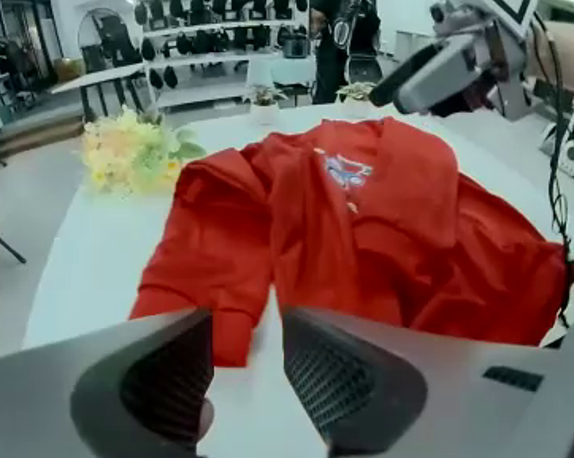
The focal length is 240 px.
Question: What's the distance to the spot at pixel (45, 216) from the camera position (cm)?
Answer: 128.2 cm

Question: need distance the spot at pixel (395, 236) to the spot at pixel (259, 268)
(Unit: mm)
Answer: 145 mm

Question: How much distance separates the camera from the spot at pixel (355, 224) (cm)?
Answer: 25.5 cm

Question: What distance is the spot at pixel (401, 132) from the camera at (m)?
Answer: 0.392 m

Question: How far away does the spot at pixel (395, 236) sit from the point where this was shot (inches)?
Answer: 9.8 in

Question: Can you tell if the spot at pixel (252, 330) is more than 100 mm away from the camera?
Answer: yep

